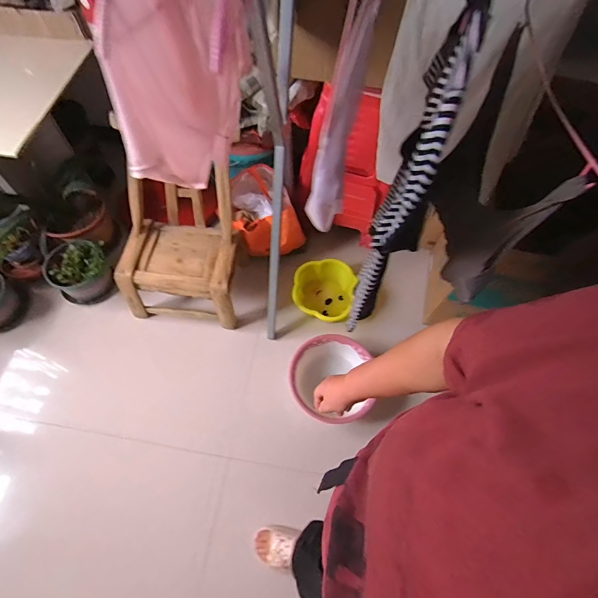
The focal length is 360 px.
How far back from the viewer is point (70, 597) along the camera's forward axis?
3.684 ft

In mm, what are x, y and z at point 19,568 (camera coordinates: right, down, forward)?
(-846, 815, 1096)

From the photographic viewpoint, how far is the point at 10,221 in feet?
4.275

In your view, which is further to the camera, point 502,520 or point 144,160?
point 144,160

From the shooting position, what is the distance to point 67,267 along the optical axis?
1307mm

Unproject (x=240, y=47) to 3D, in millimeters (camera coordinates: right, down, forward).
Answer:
(-118, -503, 726)

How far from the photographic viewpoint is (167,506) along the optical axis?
1.206 m

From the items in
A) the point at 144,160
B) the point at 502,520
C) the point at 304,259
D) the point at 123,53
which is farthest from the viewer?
the point at 304,259

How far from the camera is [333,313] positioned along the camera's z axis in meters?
1.427

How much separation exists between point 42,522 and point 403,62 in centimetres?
168.2

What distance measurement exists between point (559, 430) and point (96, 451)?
1.388 metres

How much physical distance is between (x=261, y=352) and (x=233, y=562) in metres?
0.682

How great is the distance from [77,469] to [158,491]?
275 mm

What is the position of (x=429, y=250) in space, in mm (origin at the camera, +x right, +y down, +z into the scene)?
(550, -203, 1527)

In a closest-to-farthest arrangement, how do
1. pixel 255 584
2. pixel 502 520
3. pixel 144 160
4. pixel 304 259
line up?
pixel 502 520 < pixel 144 160 < pixel 255 584 < pixel 304 259

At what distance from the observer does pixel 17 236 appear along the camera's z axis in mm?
1307

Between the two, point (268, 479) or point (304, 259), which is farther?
point (304, 259)

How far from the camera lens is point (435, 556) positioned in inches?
8.96

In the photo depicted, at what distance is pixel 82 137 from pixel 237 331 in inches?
38.80

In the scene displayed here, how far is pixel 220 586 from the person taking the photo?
116.5cm

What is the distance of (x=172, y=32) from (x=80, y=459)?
1.277 metres

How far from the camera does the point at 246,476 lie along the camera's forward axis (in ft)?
3.878

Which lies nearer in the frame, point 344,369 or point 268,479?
point 268,479
